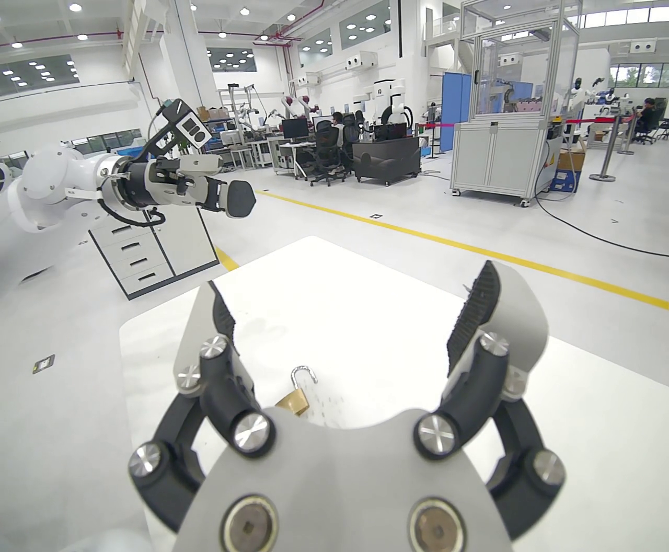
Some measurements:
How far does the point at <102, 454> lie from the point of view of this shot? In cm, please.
104.7 cm.

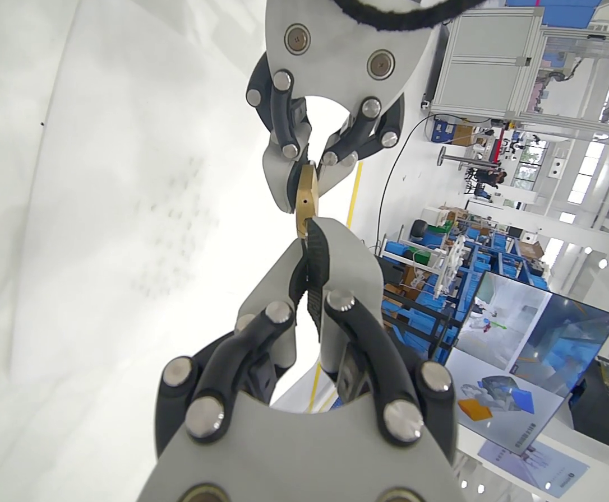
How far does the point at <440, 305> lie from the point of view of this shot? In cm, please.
283.7 cm.

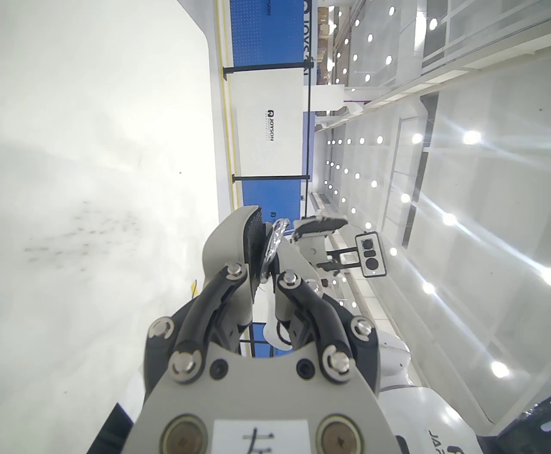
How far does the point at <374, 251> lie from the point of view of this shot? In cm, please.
31.2 cm.

